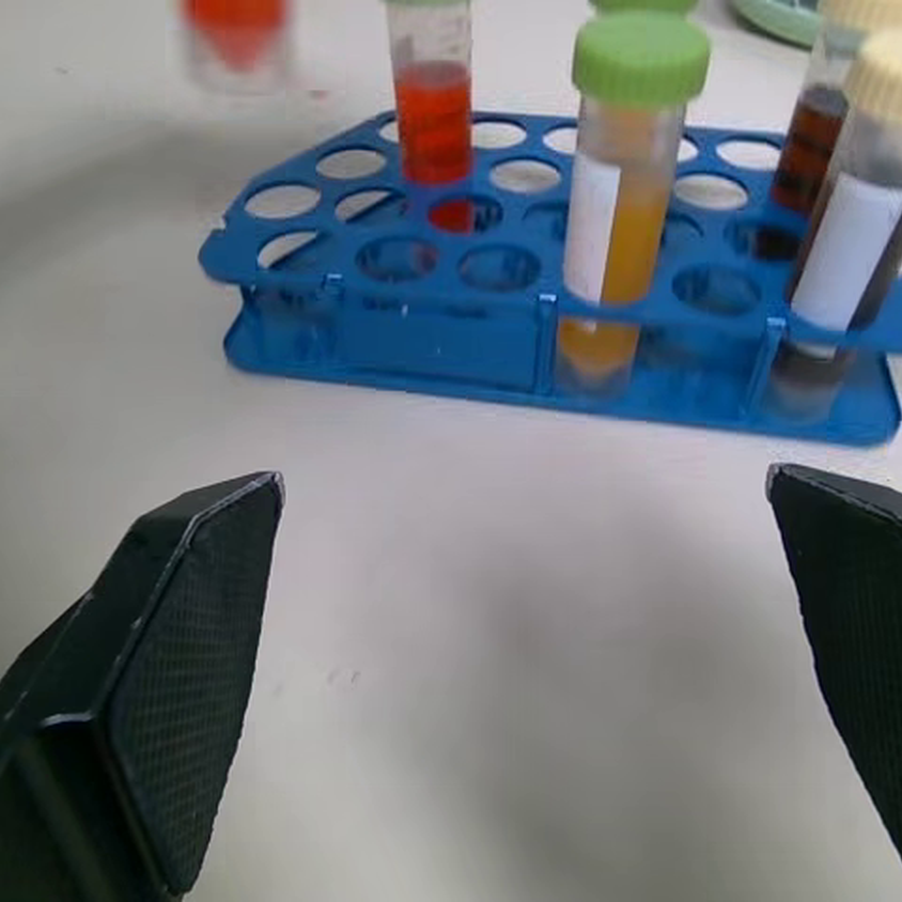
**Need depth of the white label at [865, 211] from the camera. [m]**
roughly 0.19 m

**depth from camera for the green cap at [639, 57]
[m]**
roughly 0.18 m

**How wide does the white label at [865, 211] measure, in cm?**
roughly 2 cm

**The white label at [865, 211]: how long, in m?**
roughly 0.04 m

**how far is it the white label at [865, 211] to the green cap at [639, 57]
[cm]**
roughly 7 cm

